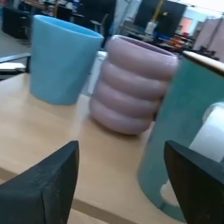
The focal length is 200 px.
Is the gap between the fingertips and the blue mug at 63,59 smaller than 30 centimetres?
Yep.
